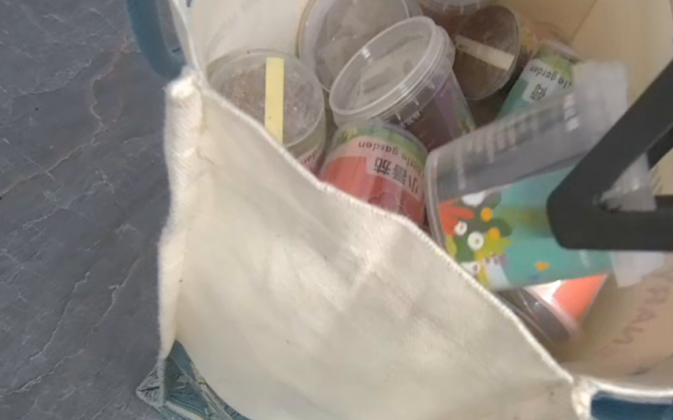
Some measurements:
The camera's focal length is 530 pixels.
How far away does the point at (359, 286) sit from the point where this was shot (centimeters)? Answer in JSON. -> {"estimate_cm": 14.5}
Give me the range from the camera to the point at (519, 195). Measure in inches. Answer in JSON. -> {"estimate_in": 6.6}
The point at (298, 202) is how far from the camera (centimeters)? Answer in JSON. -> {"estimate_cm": 13.5}
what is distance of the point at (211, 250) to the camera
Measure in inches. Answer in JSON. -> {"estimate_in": 6.6}
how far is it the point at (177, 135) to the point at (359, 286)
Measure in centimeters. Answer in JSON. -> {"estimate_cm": 5.7}
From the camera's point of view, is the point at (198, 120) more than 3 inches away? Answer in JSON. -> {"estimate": true}
